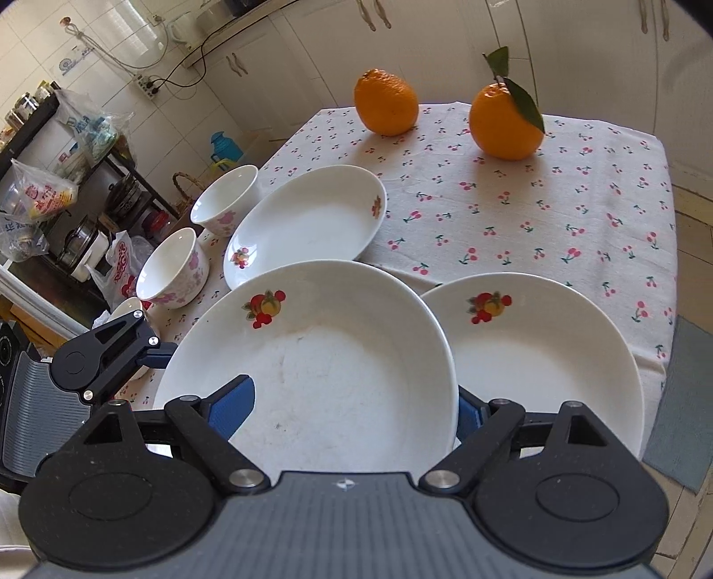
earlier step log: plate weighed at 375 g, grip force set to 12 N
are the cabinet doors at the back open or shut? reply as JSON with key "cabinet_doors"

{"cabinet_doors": "shut"}

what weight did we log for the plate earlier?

375 g

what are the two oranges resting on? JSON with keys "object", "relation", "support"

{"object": "two oranges", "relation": "on", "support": "patterned tablecloth"}

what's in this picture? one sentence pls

A black gripper is at a white plate with a fruit design, over a table with a small floral or cherry print cloth, more white dishes, cups and two oranges, in a tiled kitchen.

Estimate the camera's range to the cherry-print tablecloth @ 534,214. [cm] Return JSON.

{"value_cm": 25.0}

